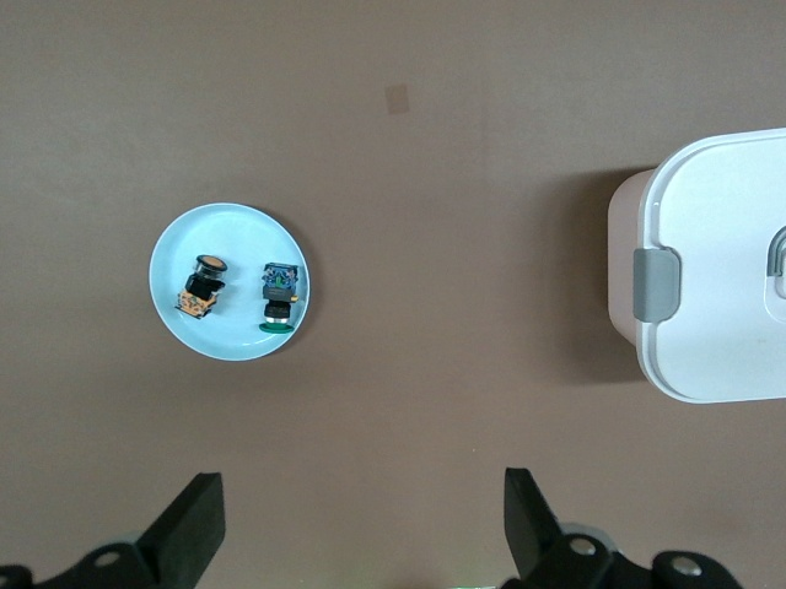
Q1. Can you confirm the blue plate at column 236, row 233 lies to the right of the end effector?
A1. No.

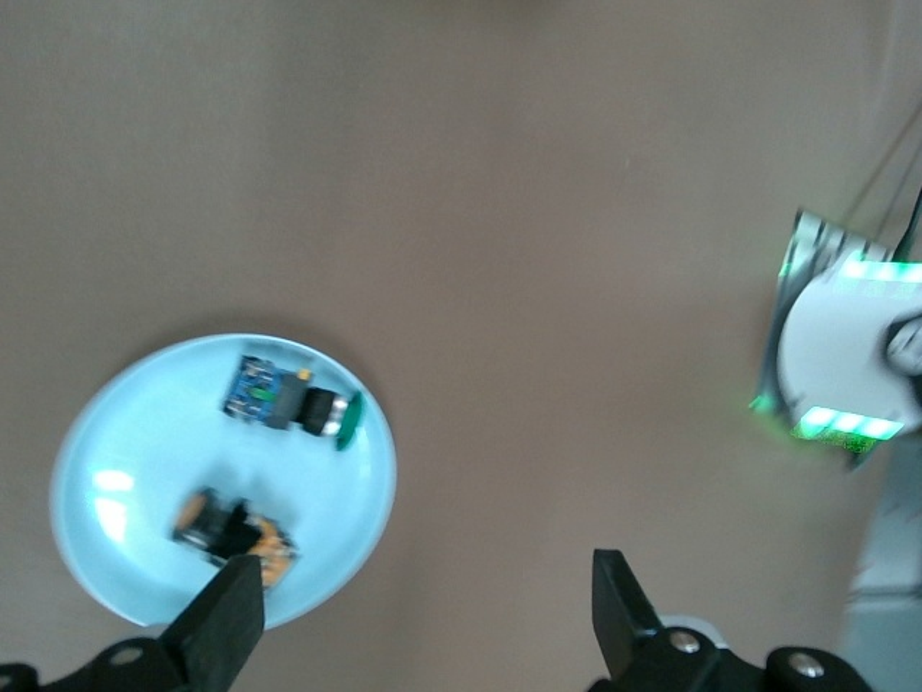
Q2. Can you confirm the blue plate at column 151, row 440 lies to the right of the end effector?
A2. No.

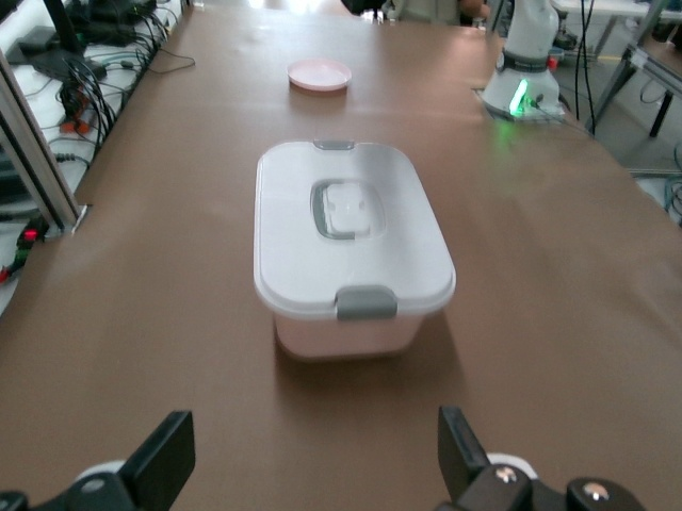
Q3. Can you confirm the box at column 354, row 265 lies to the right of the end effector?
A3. Yes.

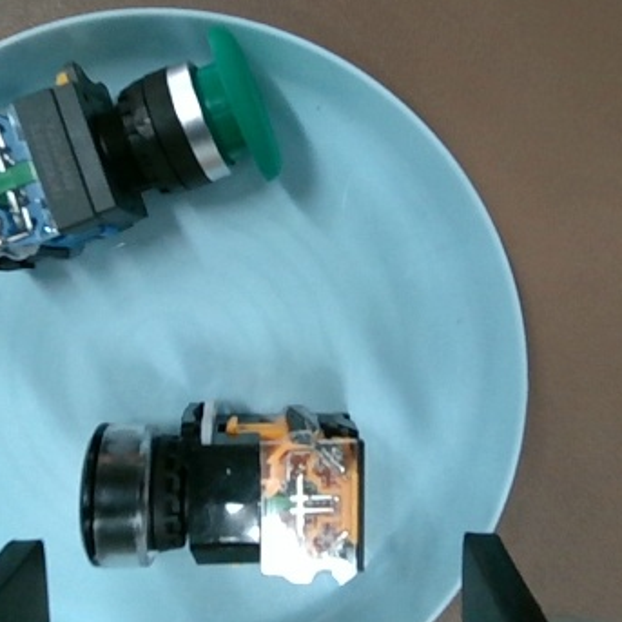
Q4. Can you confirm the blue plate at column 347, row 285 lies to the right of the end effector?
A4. Yes.

